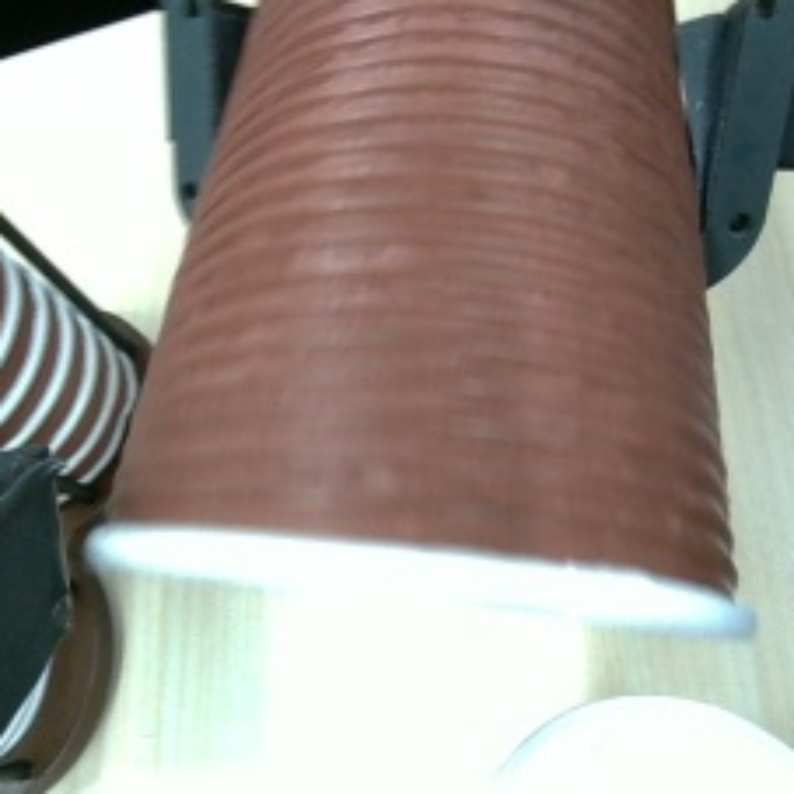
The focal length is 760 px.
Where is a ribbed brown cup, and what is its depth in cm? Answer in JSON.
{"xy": [428, 386], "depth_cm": 6.9}
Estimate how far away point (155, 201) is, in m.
0.37
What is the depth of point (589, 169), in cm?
8.0
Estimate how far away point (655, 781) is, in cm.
14.9
